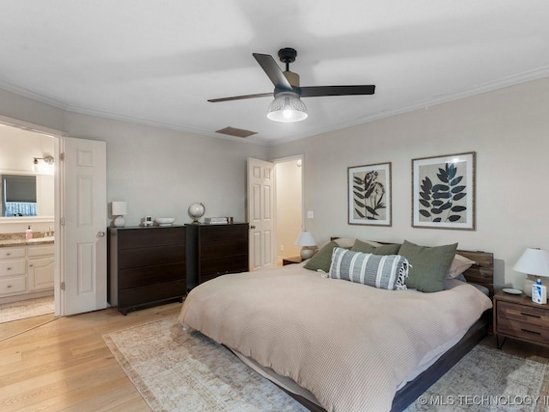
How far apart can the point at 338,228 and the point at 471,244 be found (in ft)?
5.71

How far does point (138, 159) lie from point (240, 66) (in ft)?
7.73

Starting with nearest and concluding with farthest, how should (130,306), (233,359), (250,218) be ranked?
(233,359) → (130,306) → (250,218)

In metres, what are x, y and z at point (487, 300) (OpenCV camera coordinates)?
(1.94, 0.86, 2.66)

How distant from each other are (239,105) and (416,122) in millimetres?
2126

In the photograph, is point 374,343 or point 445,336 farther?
point 445,336

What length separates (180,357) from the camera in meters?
2.59

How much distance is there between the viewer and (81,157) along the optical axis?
12.2ft

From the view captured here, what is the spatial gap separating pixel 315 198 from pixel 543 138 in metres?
2.80

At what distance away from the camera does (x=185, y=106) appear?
12.1 feet

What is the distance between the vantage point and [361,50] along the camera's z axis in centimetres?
231

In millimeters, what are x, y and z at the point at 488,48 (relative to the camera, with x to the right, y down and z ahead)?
(1666, -1221, 2264)

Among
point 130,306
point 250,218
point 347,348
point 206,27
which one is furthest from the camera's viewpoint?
point 250,218

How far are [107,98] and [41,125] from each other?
0.76 meters

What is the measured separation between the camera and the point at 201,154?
16.0 feet

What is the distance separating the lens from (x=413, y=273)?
2.74m

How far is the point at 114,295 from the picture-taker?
3.78m

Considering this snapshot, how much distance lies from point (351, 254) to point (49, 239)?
14.0ft

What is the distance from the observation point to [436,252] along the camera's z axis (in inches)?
110

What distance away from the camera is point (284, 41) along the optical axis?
2.17 meters

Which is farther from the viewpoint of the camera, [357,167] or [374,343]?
[357,167]

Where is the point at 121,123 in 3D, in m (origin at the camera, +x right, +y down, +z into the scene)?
(-2.03, -1.10, 4.09)

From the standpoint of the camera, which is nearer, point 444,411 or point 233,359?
point 444,411
